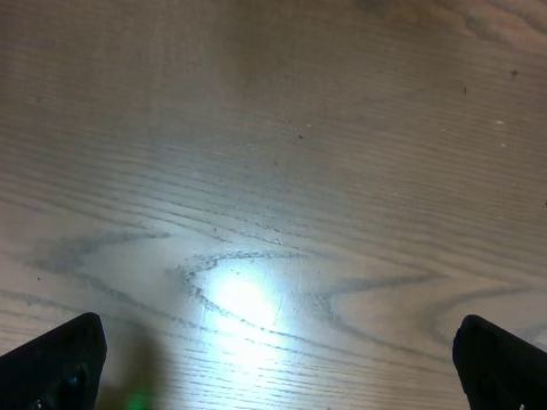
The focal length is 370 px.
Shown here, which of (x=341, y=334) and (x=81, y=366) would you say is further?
(x=341, y=334)

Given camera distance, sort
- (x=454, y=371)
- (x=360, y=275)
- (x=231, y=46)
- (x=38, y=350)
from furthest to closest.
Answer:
(x=454, y=371), (x=360, y=275), (x=231, y=46), (x=38, y=350)

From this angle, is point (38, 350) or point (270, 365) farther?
point (270, 365)

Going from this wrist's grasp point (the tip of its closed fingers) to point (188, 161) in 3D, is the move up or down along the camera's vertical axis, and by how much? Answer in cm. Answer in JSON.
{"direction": "up", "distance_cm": 6.6}

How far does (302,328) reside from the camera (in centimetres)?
30.9

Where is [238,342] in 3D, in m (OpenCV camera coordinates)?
(-0.029, 0.115, 0.309)

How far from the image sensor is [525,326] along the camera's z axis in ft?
1.048

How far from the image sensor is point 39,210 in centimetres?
27.2

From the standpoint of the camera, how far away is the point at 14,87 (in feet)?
0.820

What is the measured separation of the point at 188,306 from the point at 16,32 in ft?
0.742

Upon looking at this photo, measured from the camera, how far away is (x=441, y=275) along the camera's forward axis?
0.303 m

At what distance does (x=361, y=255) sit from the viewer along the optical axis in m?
0.294

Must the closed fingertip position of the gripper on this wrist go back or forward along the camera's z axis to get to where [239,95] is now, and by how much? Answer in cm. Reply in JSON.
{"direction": "forward", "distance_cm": 16.4}

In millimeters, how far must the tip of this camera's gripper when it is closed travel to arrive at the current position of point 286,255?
196

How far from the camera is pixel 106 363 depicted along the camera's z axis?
30.8cm

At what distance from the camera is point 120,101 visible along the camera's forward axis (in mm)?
256

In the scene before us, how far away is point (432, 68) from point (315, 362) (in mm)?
252

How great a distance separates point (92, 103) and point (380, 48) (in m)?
0.202

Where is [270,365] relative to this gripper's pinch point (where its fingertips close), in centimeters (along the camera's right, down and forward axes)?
(-0.3, 10.3, 22.1)

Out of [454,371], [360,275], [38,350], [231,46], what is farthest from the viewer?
[454,371]

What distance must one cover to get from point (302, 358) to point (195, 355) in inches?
3.57

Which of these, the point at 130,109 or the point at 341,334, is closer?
the point at 130,109

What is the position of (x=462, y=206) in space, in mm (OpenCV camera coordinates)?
(149, 1, 288)

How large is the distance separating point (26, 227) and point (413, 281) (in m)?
0.303

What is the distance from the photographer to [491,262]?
0.302m

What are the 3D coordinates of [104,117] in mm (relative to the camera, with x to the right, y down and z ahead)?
(-117, -61, 258)

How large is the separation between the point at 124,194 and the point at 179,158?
0.160 ft
